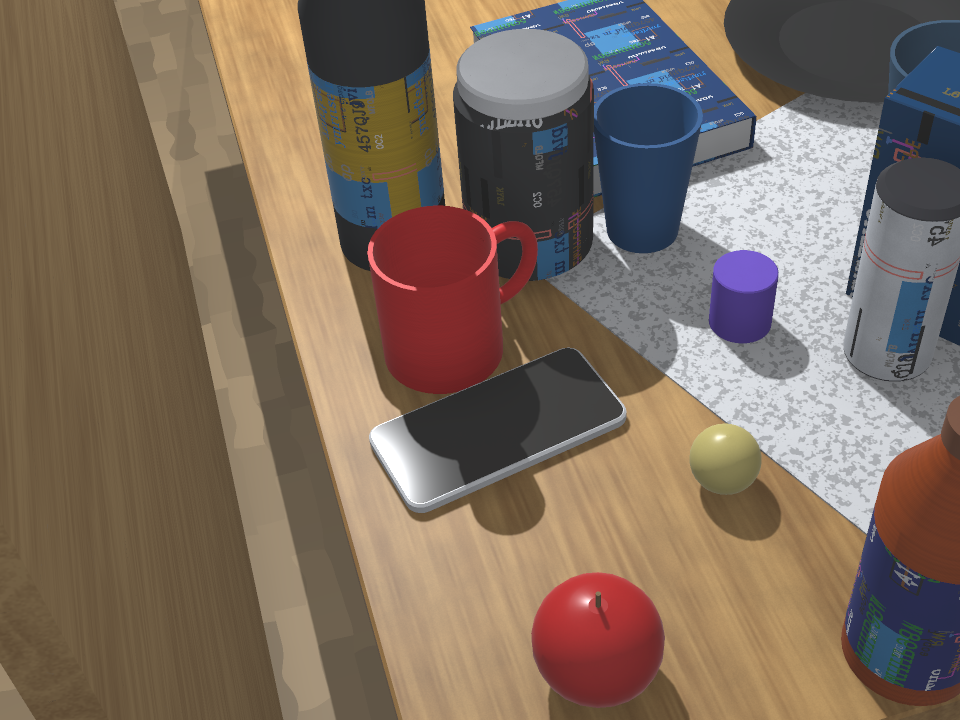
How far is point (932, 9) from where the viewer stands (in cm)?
104.3

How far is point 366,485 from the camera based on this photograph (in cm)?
75.1

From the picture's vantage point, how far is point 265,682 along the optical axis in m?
1.23

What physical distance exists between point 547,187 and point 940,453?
331 millimetres

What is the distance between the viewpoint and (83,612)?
1.397 ft

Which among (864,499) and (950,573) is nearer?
(950,573)

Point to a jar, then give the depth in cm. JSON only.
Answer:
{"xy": [528, 144], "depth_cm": 77.4}

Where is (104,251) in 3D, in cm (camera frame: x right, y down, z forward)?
(-22.6, -6.5, 77.6)

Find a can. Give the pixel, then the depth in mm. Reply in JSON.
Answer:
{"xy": [905, 270], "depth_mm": 713}

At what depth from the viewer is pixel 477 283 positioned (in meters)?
0.74

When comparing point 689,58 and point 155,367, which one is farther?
point 689,58

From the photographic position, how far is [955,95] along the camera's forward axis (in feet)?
2.37

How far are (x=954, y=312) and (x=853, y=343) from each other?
0.07m

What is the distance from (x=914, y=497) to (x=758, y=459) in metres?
0.16

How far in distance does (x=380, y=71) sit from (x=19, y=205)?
1.000 ft

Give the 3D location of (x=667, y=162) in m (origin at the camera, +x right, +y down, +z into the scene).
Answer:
(0.118, -0.124, 0.810)

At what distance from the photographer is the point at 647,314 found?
0.83 metres

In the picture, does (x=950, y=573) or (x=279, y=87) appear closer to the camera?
(x=950, y=573)

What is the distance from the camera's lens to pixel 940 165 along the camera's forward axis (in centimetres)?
71.0
